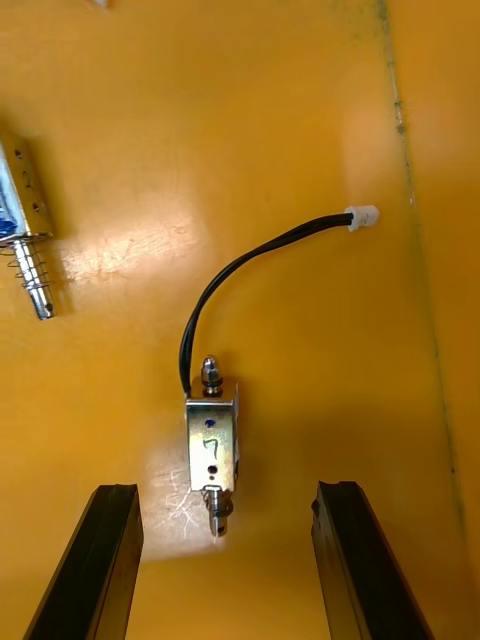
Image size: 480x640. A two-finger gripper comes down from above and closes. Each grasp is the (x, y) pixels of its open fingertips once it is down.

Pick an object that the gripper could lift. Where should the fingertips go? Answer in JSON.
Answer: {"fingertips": [[148, 320], [282, 377]]}

